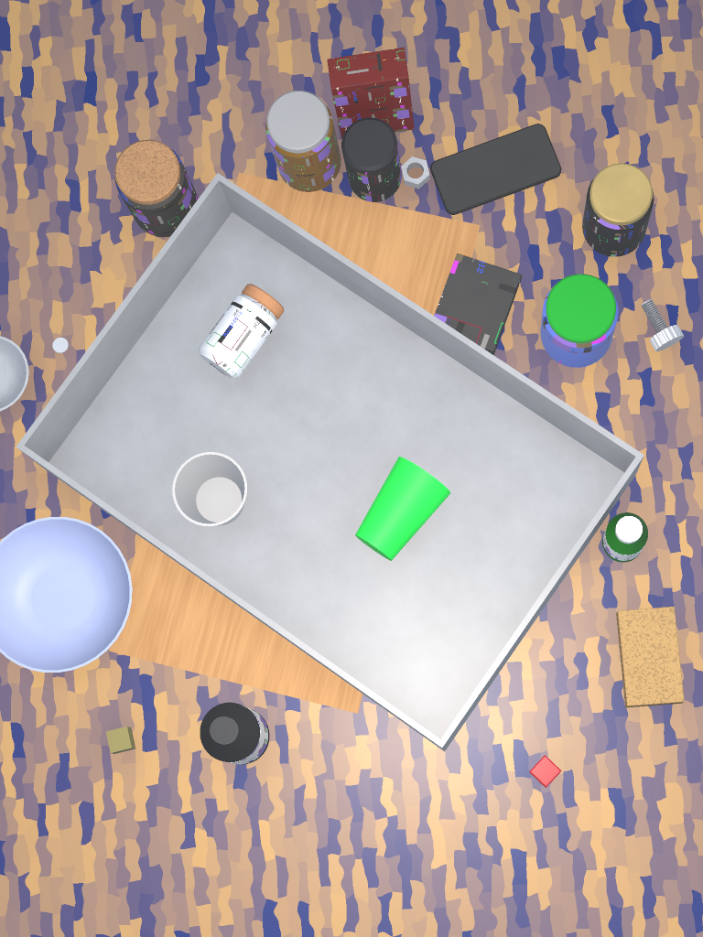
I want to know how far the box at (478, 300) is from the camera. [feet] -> about 7 ft
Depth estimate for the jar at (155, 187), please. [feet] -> about 7 ft
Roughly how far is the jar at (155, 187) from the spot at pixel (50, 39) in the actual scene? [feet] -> about 1 ft
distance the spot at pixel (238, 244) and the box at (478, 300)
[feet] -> about 1 ft
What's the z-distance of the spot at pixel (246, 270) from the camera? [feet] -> about 8 ft
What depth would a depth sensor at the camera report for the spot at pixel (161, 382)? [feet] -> about 8 ft
